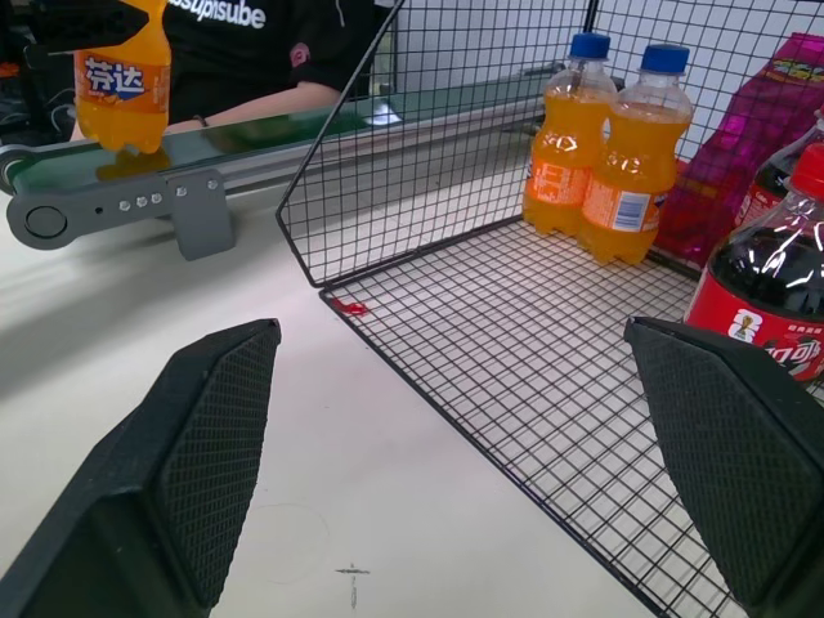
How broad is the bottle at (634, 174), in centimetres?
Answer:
About 5 centimetres.
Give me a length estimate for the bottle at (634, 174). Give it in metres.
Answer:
About 0.16 metres.
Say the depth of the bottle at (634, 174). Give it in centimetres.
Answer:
About 37 centimetres.
